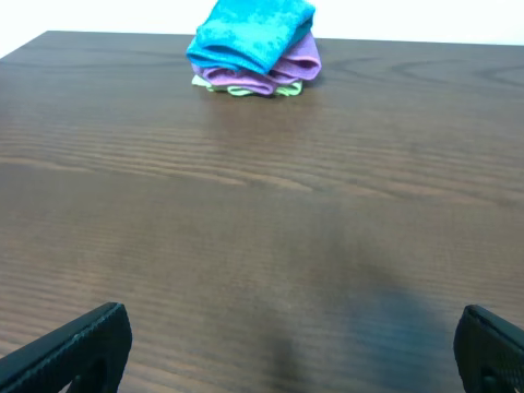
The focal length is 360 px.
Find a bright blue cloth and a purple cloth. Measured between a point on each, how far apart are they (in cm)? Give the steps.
Bright blue cloth: pixel (251, 28), depth ≈ 39.1 cm
Purple cloth: pixel (298, 67), depth ≈ 42.6 cm
Gap in the image plane ≈ 6.1 cm
Depth gap = 42.6 − 39.1 = 3.5 cm
Distance = √(gap in the image plane² + depth gap²) = √(6.1² + 3.5²) = 7.0 cm
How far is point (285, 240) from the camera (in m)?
0.284
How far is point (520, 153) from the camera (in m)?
0.351
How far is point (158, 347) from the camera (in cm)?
22.6
